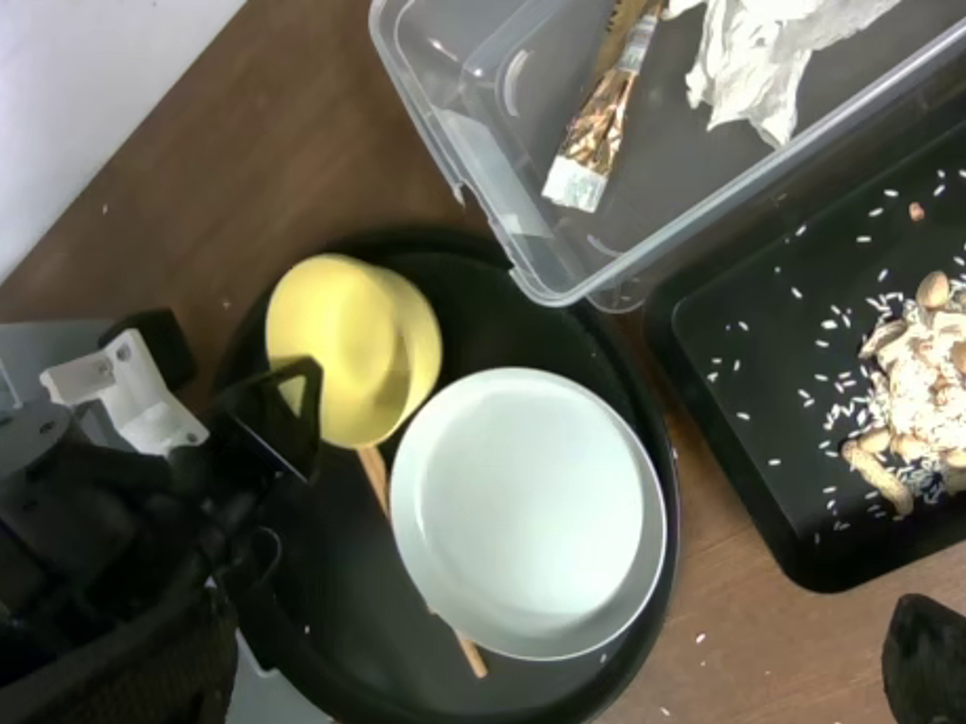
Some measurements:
Query: I need the approach-axis distance from the fingertips to the white napkin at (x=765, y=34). Measure in cm. Roughly is fine. Don't use digits.
Result: thirty-two centimetres
Query: distance gripper fingertips→the yellow round bowl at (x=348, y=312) (cm)? Roughly is fine. Don't use digits.
Result: thirty-nine centimetres
Query: Align with the white napkin: left or right?
Result: right
